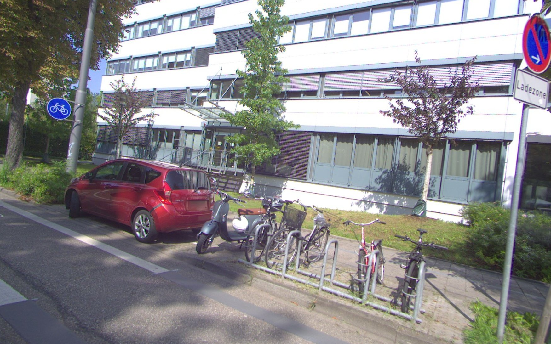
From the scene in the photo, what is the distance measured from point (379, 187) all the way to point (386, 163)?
1124 mm

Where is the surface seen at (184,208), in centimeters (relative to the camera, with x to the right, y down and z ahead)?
(-175, 68, 596)

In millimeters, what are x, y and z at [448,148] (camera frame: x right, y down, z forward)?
(7407, -974, 13349)

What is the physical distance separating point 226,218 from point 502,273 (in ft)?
20.4

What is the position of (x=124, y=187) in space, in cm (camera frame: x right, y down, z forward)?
(-304, 30, 624)

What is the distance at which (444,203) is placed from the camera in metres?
13.2

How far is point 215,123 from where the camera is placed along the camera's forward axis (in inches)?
793

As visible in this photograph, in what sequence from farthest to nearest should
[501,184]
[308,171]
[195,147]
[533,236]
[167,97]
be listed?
1. [167,97]
2. [195,147]
3. [308,171]
4. [501,184]
5. [533,236]

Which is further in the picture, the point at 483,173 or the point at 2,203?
the point at 483,173

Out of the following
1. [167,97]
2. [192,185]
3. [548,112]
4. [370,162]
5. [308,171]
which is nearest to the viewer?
[548,112]

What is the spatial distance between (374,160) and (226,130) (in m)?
10.7

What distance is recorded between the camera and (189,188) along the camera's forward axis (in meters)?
6.10

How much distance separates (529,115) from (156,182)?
18.6 ft

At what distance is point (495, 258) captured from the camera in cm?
731

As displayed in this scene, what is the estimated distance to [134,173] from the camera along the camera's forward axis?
6.68m

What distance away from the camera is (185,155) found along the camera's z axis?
774 inches

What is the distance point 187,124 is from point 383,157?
15.4 metres

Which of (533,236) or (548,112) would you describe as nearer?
(548,112)

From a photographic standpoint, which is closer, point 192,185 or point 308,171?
point 192,185

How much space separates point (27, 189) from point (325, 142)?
12591 mm

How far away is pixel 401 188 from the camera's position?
1425 cm

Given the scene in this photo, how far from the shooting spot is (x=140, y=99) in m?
27.5

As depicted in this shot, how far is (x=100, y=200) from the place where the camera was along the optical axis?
21.5 feet
